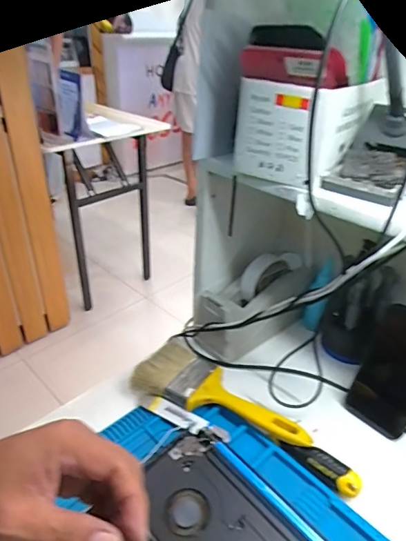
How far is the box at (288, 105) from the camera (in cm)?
42.1
